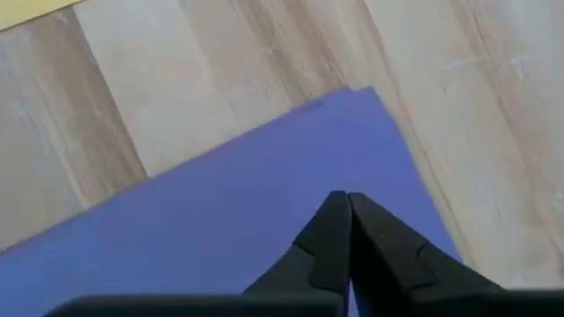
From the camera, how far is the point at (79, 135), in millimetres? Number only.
195
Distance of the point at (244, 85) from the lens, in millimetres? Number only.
200
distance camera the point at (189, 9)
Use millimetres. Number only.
202
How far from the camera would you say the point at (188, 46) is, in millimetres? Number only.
200
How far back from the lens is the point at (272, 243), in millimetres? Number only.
195
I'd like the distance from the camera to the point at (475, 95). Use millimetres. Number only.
205
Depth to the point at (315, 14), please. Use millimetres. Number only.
204
